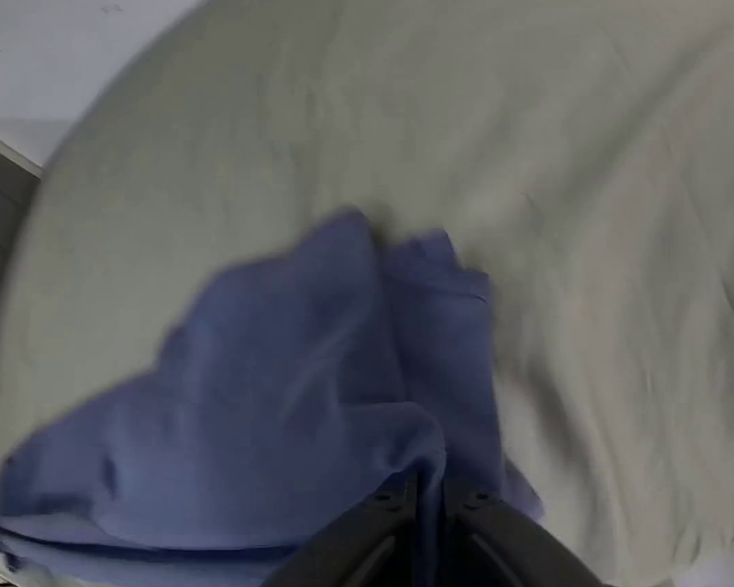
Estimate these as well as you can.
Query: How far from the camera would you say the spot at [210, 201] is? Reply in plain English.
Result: The spot at [210, 201] lies at roughly 11.6 inches from the camera.
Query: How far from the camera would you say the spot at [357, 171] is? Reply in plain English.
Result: The spot at [357, 171] lies at roughly 9.2 inches from the camera.
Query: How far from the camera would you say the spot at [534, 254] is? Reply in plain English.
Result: The spot at [534, 254] lies at roughly 6.7 inches from the camera.
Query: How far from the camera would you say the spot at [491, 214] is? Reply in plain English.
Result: The spot at [491, 214] lies at roughly 7.3 inches from the camera.
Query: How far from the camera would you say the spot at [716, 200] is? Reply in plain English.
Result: The spot at [716, 200] lies at roughly 5.4 inches from the camera.
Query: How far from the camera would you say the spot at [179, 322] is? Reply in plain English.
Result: The spot at [179, 322] lies at roughly 10.3 inches from the camera.
